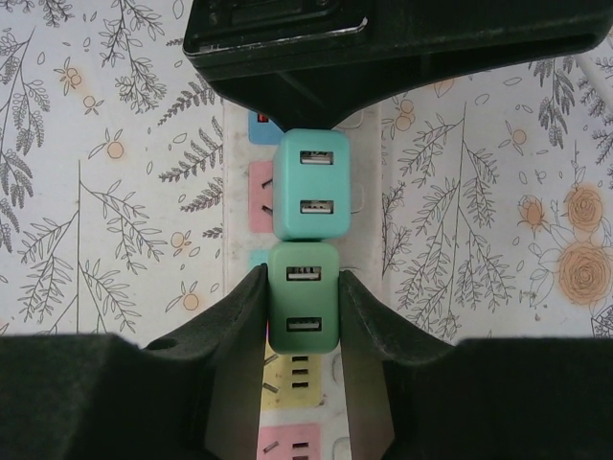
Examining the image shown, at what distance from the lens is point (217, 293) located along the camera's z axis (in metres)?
0.204

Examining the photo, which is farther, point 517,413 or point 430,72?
point 430,72

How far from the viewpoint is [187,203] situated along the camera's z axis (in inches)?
7.94

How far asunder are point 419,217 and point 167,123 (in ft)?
0.496

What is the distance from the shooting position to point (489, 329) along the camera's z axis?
23.0 cm

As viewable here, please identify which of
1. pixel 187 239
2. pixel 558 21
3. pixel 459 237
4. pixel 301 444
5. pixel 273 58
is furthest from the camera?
pixel 459 237

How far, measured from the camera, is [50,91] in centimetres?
19.1

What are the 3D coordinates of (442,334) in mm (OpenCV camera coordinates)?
(81, 64, 225)

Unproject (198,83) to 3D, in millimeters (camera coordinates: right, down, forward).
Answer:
(-59, -78, 203)

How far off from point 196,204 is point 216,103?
0.184 feet

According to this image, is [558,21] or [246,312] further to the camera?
[246,312]

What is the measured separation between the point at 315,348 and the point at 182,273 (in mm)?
99

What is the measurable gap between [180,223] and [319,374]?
105 mm

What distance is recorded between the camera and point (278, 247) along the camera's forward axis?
0.445 feet

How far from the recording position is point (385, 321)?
91 mm

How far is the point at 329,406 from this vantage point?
0.182 meters

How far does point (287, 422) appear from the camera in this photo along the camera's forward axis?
0.179m
